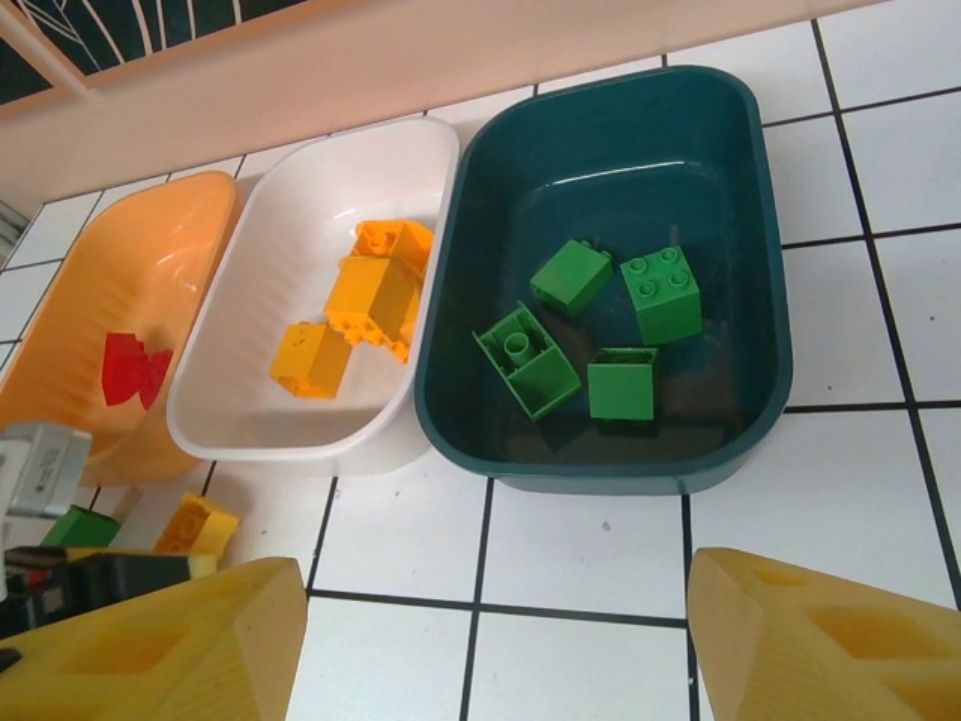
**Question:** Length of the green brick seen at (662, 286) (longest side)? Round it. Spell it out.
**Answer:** Five centimetres.

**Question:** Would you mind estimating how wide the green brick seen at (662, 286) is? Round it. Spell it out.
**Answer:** Three centimetres.

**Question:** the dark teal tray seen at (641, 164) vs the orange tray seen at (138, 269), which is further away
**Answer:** The orange tray.

